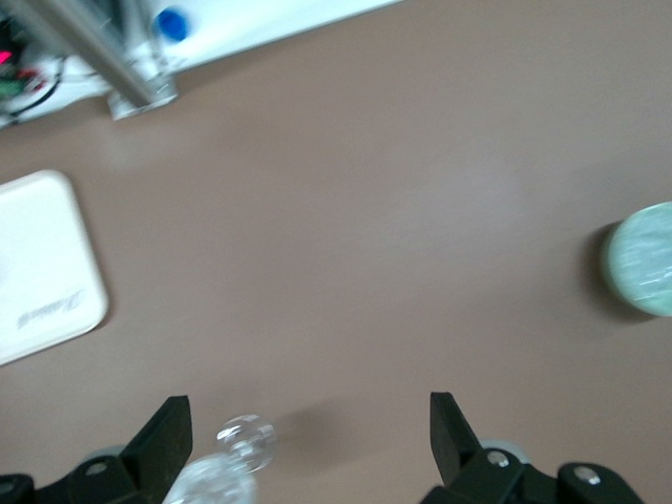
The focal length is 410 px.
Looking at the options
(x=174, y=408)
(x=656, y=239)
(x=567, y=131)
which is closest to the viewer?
(x=174, y=408)

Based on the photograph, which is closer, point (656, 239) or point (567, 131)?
point (656, 239)

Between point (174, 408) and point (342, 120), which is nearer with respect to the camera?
point (174, 408)

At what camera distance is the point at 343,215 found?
0.54 meters

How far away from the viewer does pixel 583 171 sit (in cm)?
54.8

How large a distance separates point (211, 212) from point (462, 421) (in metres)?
0.48

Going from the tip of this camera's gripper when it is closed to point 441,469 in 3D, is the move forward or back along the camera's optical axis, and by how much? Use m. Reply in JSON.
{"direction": "back", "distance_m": 0.031}

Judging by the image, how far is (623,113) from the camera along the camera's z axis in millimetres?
555

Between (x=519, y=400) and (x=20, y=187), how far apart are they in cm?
72.4

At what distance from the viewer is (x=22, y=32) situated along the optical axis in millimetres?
528

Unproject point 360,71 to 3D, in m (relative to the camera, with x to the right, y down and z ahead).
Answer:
(0.031, -0.252, 0.562)

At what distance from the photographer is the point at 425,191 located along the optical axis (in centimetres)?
54.7

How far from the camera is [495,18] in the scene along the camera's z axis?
0.57 metres

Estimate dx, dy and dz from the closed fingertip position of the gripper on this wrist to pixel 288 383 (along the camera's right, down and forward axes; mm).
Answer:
(-54, 109, 361)

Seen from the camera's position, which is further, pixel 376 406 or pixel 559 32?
pixel 559 32

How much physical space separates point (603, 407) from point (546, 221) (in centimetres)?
25.3

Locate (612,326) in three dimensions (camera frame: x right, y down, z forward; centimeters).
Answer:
(36.1, 9.5, 52.9)

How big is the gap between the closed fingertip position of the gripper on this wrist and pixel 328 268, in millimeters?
377

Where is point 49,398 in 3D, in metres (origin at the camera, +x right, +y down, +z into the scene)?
(-0.375, 0.188, 0.523)

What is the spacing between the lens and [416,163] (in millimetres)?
550

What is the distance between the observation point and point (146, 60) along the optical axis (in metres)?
0.54

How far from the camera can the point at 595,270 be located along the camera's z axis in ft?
1.76

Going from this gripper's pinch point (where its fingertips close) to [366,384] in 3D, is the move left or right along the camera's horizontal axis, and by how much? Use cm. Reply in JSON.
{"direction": "right", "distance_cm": 4.8}

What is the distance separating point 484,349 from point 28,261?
615 mm

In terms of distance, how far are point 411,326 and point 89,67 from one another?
483 mm

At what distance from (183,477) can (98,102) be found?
1.623 ft

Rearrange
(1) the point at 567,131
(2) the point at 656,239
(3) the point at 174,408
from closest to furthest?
(3) the point at 174,408
(2) the point at 656,239
(1) the point at 567,131
